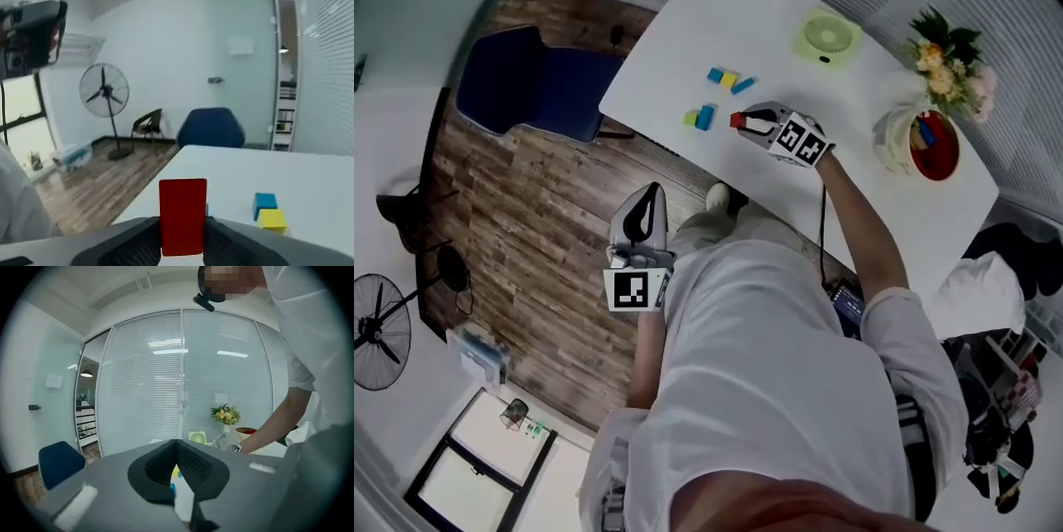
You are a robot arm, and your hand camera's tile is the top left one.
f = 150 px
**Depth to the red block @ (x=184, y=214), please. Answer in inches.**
3.9 in.

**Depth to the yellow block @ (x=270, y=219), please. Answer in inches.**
6.4 in.

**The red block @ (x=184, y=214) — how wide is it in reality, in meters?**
0.031 m.

